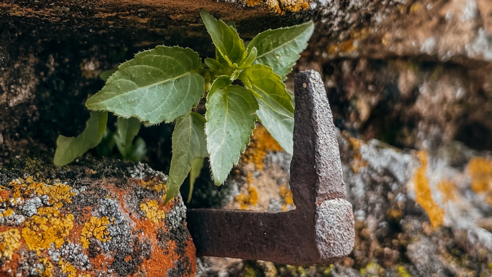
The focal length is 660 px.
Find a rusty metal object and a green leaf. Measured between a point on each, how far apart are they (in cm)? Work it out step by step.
Rusty metal object: pixel (309, 197), depth ~ 26.6 cm
Green leaf: pixel (153, 86), depth ~ 27.0 cm
Difference in the image plane ~ 7.8 cm
Depth difference = 27.0 - 26.6 = 0.4 cm
Straight-line distance = sqrt(difference in the image plane**2 + depth difference**2) = sqrt(7.8**2 + 0.4**2) = 7.8 cm
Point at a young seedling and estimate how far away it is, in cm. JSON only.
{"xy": [186, 86], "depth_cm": 27.8}
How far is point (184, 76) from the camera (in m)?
0.281
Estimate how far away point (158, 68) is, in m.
0.273
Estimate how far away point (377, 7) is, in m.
0.346
